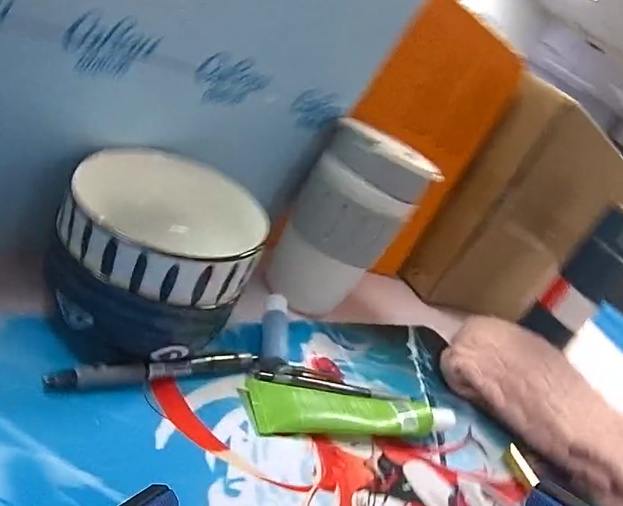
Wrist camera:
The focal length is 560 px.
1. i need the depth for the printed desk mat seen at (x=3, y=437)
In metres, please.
0.197 metres.
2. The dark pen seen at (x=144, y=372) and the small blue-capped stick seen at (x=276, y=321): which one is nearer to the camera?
The dark pen, I think.
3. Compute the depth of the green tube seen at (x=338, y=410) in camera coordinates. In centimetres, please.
It's about 32.0 centimetres away.
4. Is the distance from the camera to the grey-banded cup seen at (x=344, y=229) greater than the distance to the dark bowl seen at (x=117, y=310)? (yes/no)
yes
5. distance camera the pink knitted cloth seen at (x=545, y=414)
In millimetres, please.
The pink knitted cloth seen at (x=545, y=414) sits about 421 millimetres away.
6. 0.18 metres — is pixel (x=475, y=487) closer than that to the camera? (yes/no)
no
